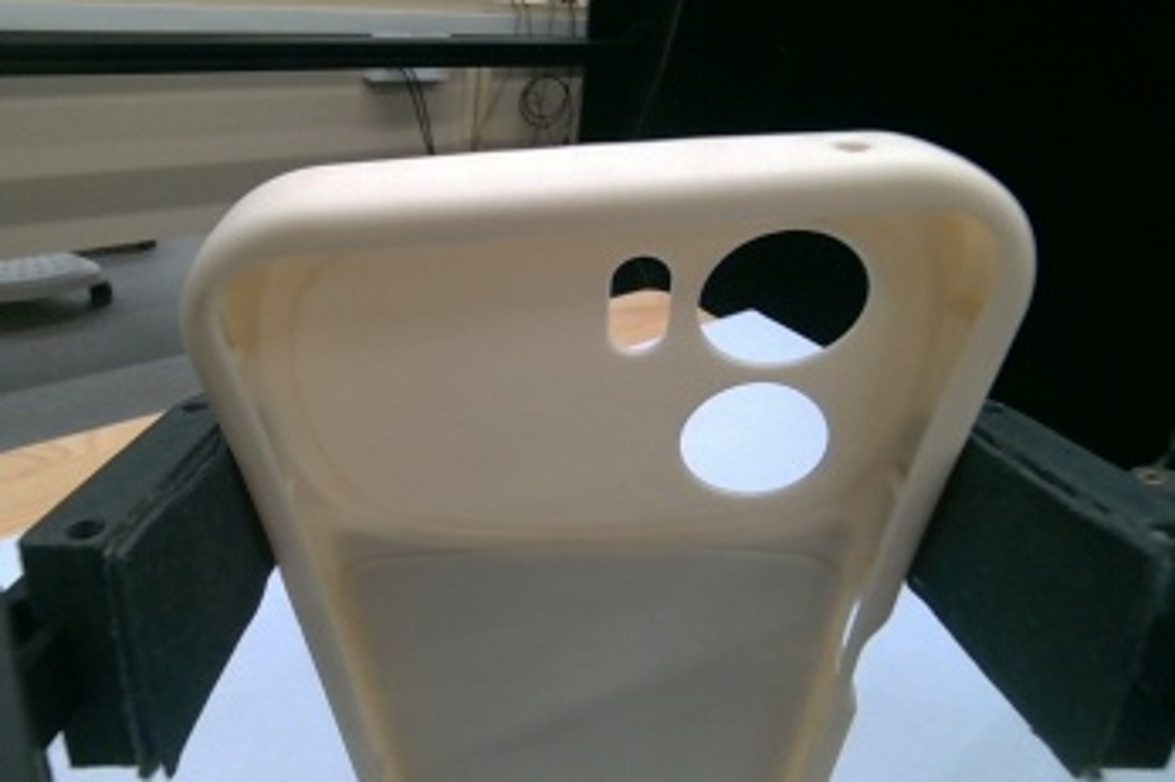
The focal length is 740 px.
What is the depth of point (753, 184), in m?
0.062
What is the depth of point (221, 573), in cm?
7.8
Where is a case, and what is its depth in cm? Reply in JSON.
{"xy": [590, 614], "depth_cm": 9.4}
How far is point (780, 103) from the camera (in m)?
1.353
